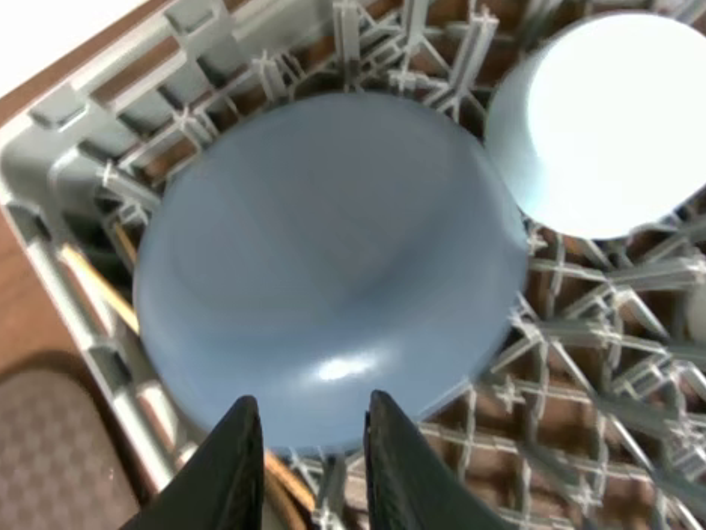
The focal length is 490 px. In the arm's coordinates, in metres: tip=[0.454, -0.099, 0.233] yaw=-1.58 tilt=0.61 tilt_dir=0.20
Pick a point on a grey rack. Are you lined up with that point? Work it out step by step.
Grey rack: at (598, 437)
Going straight down, the gripper lands at: (337, 390)
Gap right in the picture ≈ 0.145 m
Gap up in the picture ≈ -0.038 m
Picture right, in the arm's axes = (cos(yaw), sin(yaw)) = (cos(-1.58), sin(-1.58)) = (-0.009, -1.000)
Picture up, in the arm's axes = (-sin(yaw), cos(yaw)) = (1.000, -0.009)
Move = gap right · picture right + gap up · picture up = 0.145 · (-0.009, -1.000) + (-0.038) · (1.000, -0.009) = (-0.039, -0.145) m
Target = tip + move = (0.454, -0.099) + (-0.039, -0.145) = (0.415, -0.244) m
Distance to move = √((-0.039)² + (-0.145)²) = 0.150 m
Lined up (within 0.02 m)? 0.150 ≥ 0.02, so no
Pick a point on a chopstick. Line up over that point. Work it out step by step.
Chopstick: at (73, 258)
Going straight down, the gripper lands at: (337, 390)
Gap right in the picture ≈ -0.158 m
Gap up in the picture ≈ 0.064 m
Picture right, in the arm's axes = (cos(yaw), sin(yaw)) = (cos(-1.58), sin(-1.58)) = (-0.009, -1.000)
Picture up, in the arm's axes = (-sin(yaw), cos(yaw)) = (1.000, -0.009)
Move = gap right · picture right + gap up · picture up = -0.158 · (-0.009, -1.000) + 0.064 · (1.000, -0.009) = (0.065, 0.157) m
Target = tip + move = (0.454, -0.099) + (0.065, 0.157) = (0.519, 0.058) m
Distance to move = √(0.065² + 0.157²) = 0.170 m
Lined up before moving (within 0.02 m)? 0.170 ≥ 0.02, so no
